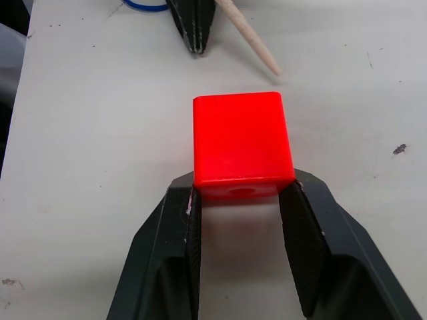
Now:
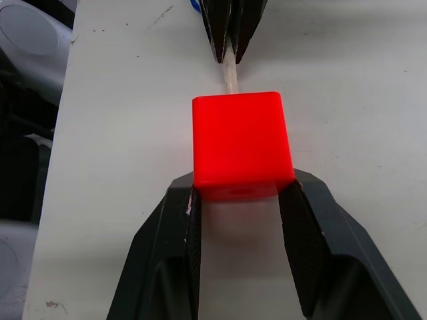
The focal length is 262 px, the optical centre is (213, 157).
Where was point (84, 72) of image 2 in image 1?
[41, 63]
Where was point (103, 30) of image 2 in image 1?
[60, 25]
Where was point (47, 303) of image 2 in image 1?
[3, 281]
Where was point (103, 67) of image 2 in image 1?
[59, 57]
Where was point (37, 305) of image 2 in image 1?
out of view
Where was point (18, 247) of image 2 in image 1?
out of view
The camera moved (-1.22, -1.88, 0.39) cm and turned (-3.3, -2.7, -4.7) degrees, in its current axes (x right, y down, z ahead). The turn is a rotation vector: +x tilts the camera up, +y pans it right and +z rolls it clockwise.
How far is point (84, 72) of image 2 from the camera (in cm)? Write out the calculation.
Match in image 1: (41, 63)
Lens distortion: small
With the camera's turn undone = (41, 63) rotated by (3.3, 2.7, 4.7) degrees = (63, 35)
Parallax in y = 35 − 72 = -37 px
Pixels from centre = 35 − 157 = -122 px
Depth = (focal length × move down − pixels from centre × move ahead) ÷ parallax = (262 × (-1.88) − (-122) × 0.39) ÷ (-37) = (-492.56 − (-47.58)) ÷ (-37) = -444.98 ÷ (-37) = 12.0 cm
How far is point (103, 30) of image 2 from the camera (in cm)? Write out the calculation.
Match in image 1: (60, 25)
Lens distortion: small
With the camera's turn undone = (60, 25) rotated by (3.3, 2.7, 4.7) degrees = (83, -3)
Parallax in y = -3 − 30 = -33 px
Pixels from centre = -3 − 157 = -160 px
Depth = (focal length × move down − pixels from centre × move ahead) ÷ parallax = (262 × (-1.88) − (-160) × 0.39) ÷ (-33) = (-492.56 − (-62.4)) ÷ (-33) = -430.16 ÷ (-33) = 13.0 cm
